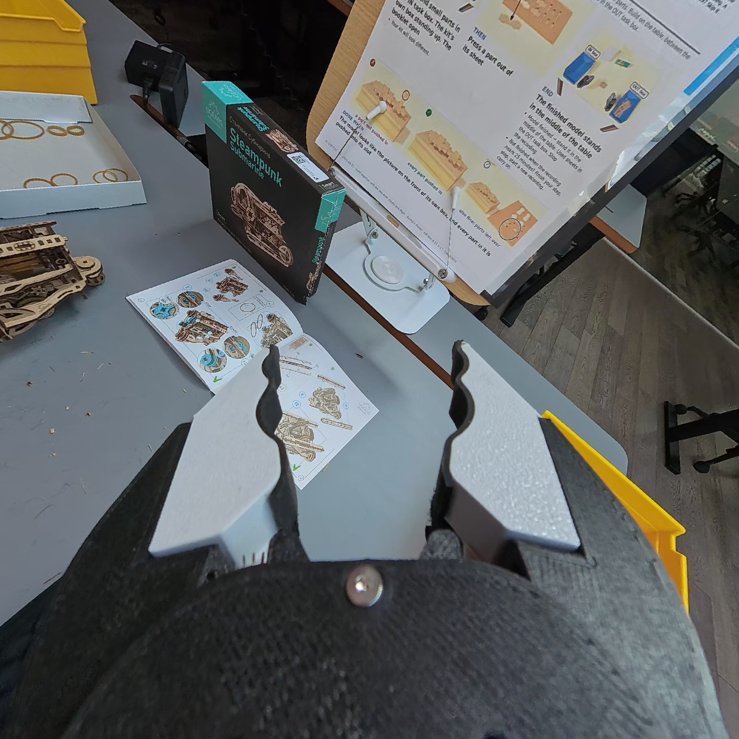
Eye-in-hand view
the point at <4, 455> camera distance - 26.5 cm
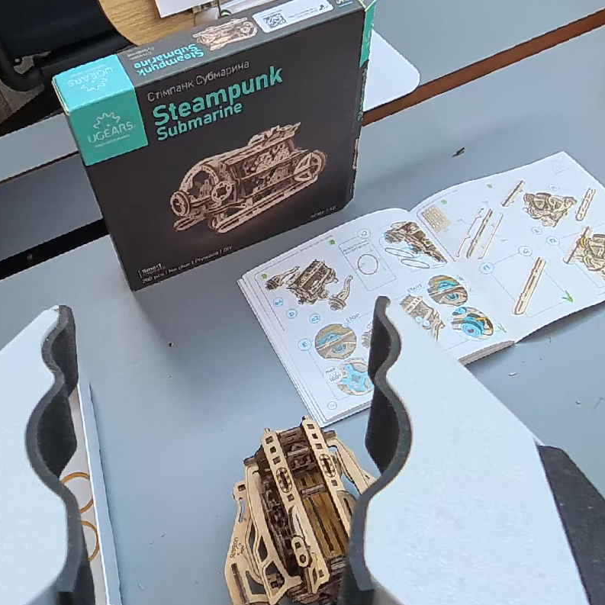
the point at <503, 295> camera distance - 47.3 cm
